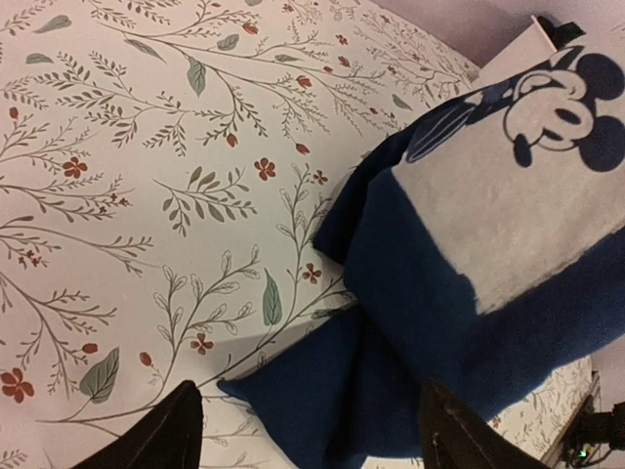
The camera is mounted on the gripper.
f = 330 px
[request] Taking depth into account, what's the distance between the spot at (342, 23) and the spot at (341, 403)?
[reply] 391 millimeters
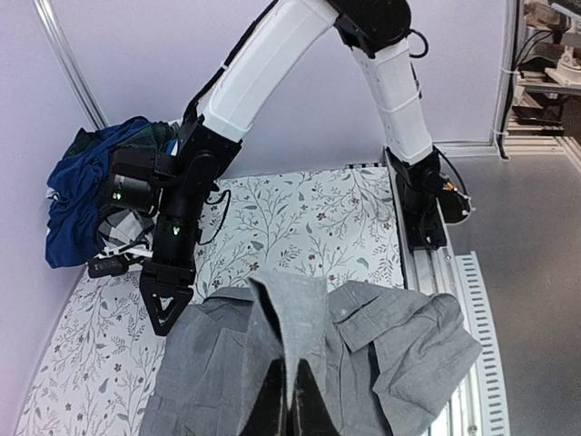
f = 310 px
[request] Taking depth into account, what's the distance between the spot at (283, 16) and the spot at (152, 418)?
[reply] 540 millimeters
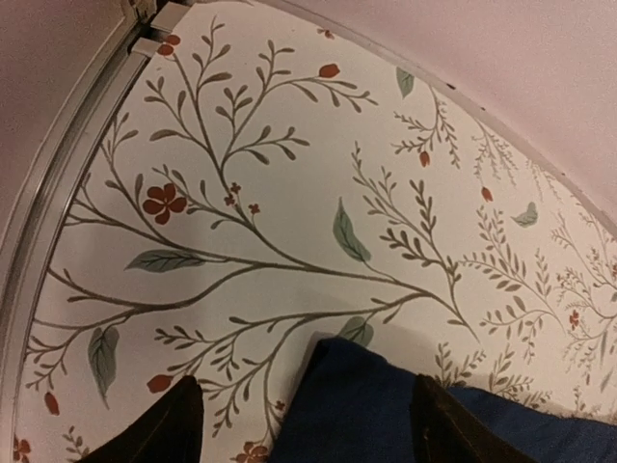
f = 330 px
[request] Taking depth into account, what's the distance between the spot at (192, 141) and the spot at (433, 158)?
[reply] 111 millimeters
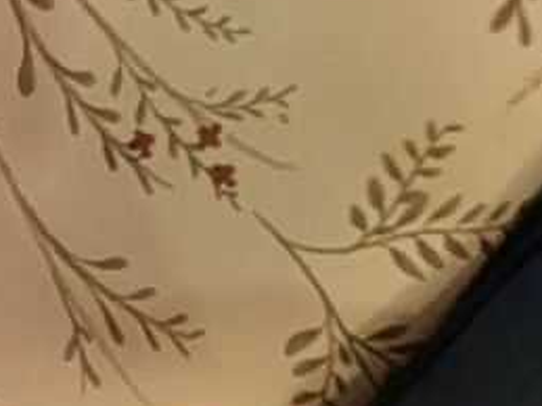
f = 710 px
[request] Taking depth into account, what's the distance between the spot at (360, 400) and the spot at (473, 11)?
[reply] 71 millimeters
